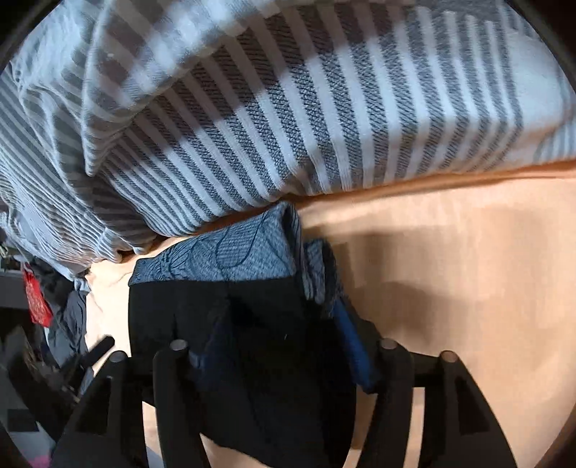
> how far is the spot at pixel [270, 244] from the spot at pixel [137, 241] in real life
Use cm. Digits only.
19.9
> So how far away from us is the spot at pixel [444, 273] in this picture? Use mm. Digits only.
142
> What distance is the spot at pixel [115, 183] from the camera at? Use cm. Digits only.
15.2
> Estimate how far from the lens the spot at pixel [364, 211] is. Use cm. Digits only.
18.2
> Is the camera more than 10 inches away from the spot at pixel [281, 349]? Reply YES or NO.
NO
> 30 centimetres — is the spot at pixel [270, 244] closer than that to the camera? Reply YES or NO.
YES
